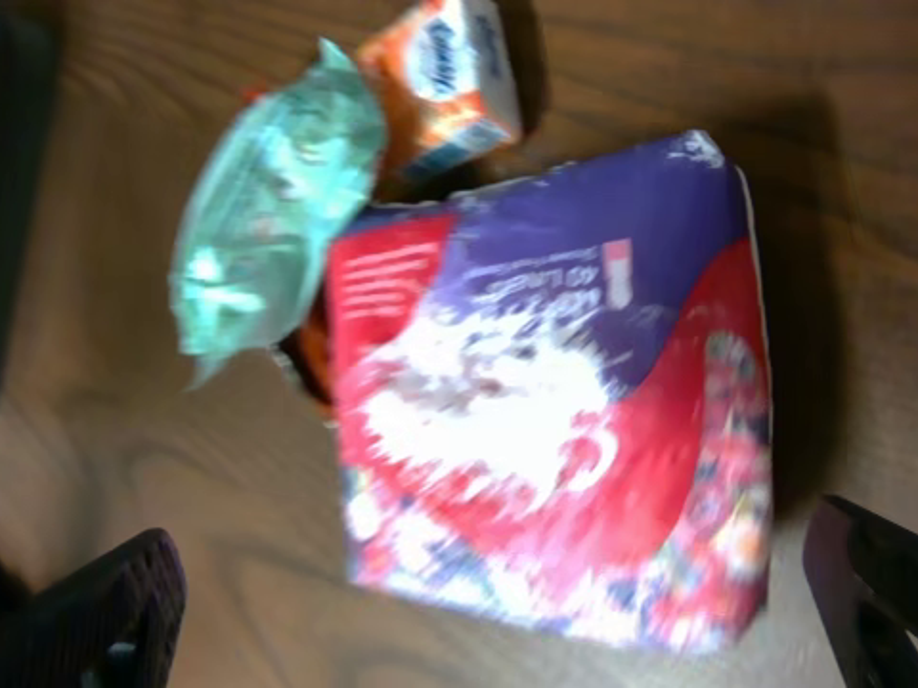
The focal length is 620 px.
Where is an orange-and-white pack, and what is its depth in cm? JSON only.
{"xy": [435, 60], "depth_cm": 20.5}
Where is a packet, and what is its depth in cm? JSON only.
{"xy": [549, 354], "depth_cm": 15.0}
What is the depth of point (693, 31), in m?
0.189
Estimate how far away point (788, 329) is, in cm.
17.3
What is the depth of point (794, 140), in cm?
17.3
